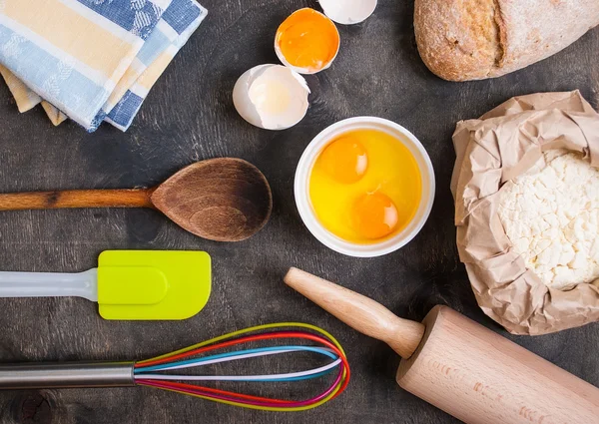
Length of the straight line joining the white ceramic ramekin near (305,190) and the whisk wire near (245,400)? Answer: About 14 centimeters.
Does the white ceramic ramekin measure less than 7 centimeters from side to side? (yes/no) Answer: No.
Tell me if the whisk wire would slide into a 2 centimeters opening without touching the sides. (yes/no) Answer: No.
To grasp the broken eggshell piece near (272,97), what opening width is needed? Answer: About 5 centimeters.
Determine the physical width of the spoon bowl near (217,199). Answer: About 5 centimeters.
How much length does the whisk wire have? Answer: About 13 centimeters.
